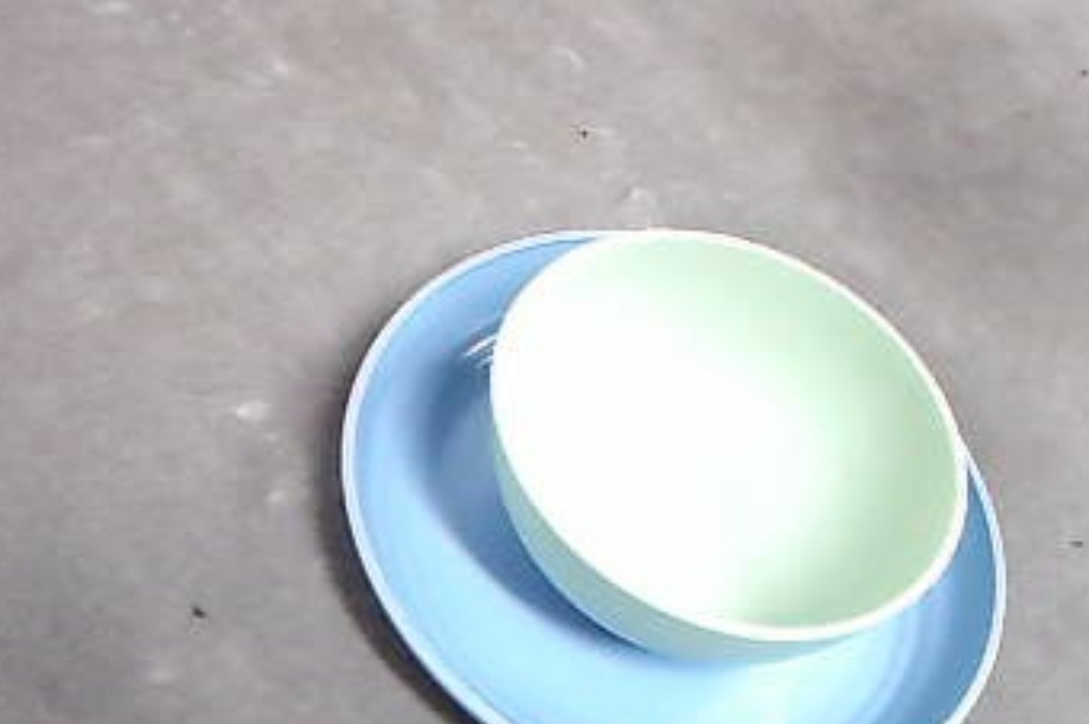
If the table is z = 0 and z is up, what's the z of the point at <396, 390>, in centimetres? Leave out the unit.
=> 1.8
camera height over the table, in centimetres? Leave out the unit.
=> 34.9
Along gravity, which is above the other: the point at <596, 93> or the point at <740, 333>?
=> point at <740, 333>
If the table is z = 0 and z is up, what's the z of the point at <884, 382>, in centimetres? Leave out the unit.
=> 4.9
